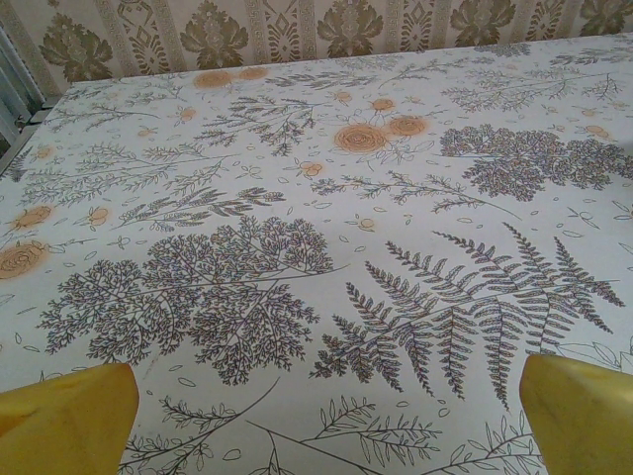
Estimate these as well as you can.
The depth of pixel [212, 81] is 0.384 meters.
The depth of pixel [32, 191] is 0.276 meters.
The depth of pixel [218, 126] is 0.324 meters.
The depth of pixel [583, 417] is 0.072 meters.
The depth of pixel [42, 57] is 0.395 meters.
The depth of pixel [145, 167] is 0.289 meters.
